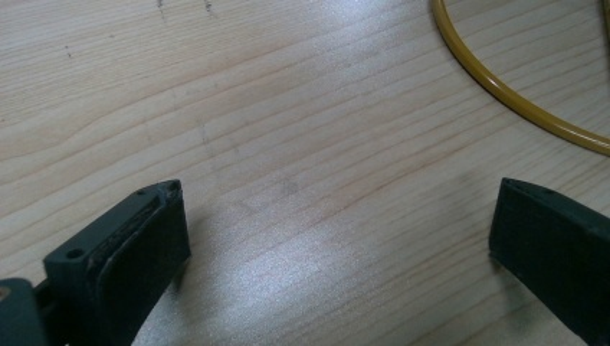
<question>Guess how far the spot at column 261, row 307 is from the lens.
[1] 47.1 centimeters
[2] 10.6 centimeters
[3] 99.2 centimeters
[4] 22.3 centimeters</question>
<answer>[2] 10.6 centimeters</answer>
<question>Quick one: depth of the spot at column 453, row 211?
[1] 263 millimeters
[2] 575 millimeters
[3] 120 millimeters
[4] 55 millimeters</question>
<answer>[3] 120 millimeters</answer>
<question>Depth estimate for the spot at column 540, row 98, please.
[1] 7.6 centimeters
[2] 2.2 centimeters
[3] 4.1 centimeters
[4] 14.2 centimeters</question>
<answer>[4] 14.2 centimeters</answer>
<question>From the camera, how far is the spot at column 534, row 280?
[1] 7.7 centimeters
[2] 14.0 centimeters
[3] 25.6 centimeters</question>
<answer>[1] 7.7 centimeters</answer>
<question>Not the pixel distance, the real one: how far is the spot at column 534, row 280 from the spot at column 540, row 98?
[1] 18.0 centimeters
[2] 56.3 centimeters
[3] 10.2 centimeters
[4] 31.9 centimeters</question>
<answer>[3] 10.2 centimeters</answer>
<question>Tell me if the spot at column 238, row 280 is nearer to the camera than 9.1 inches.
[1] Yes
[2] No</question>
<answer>[1] Yes</answer>
